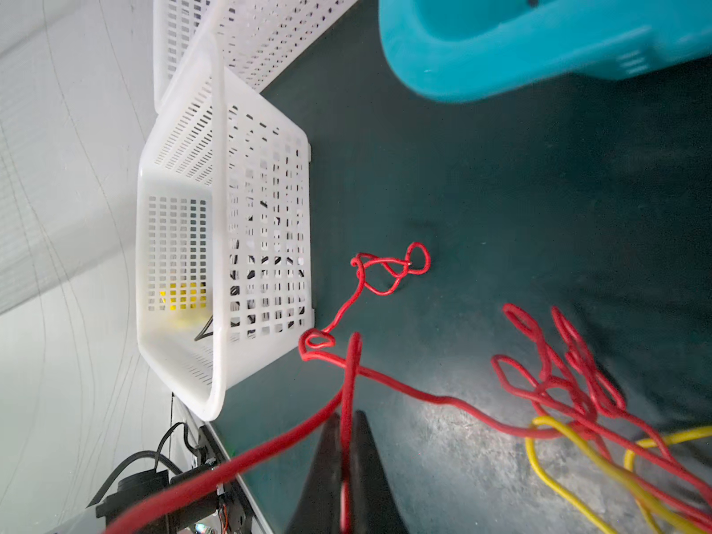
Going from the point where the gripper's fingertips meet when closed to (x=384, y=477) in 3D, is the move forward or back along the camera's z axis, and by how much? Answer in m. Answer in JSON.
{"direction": "back", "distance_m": 0.029}

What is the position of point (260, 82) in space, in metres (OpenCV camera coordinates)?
(-0.109, -0.195, 0.330)

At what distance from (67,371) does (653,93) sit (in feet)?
2.720

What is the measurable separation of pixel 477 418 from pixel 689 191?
5.42 inches

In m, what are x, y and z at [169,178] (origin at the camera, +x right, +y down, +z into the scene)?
(-0.282, -0.126, 0.440)

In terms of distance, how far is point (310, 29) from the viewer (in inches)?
10.10

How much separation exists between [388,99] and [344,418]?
0.210 m

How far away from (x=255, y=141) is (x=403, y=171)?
0.116m

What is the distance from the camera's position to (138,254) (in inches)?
17.15

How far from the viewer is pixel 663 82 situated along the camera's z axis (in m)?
0.122

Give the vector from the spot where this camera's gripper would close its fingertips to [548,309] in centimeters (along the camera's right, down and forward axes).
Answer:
(9.9, -2.8, 5.7)

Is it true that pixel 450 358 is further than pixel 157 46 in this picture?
No

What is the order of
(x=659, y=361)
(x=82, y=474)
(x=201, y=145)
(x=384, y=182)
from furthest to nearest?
(x=82, y=474) → (x=201, y=145) → (x=384, y=182) → (x=659, y=361)

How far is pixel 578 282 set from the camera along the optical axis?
5.66 inches

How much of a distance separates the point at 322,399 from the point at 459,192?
0.210 m

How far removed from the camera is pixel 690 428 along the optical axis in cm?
12.0

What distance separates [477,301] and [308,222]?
166 millimetres

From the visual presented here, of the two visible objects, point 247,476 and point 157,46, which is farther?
point 247,476

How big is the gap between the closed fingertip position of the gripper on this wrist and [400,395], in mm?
133

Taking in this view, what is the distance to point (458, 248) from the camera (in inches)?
7.31

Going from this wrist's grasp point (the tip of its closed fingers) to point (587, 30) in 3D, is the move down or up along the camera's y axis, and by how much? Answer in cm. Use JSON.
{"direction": "up", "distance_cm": 8.9}

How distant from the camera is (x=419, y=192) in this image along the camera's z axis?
0.672 ft

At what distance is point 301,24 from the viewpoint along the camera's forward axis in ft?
0.809

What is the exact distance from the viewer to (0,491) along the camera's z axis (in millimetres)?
514

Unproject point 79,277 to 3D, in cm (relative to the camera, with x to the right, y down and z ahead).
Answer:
(-51.8, 1.8, 54.4)

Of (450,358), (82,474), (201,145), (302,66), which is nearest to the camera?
(450,358)
